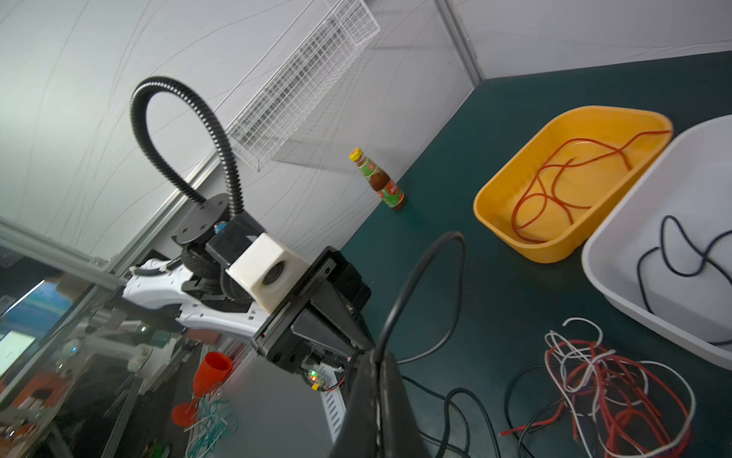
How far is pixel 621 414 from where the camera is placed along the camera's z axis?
0.748ft

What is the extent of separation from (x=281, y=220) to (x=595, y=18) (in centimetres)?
81.3

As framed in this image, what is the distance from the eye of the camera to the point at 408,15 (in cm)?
68.9

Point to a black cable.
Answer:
[449,235]

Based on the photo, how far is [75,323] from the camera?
0.699 m

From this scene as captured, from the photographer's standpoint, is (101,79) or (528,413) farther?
(101,79)

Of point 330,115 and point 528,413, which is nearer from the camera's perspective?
point 528,413

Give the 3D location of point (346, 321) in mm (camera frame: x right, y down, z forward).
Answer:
(-26, 74, 202)

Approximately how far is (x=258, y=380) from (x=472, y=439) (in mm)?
575

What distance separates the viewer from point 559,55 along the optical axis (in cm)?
60.0

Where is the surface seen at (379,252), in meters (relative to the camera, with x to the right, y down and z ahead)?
(0.002, 0.075, 0.657)

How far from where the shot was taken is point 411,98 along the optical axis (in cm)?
76.5

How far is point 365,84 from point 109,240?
69.7cm

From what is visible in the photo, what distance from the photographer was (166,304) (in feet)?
1.372

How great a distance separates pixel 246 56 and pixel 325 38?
0.182m

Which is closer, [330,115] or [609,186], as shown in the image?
[609,186]

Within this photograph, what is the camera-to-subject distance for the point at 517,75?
2.361 feet

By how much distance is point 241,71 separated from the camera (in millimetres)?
577
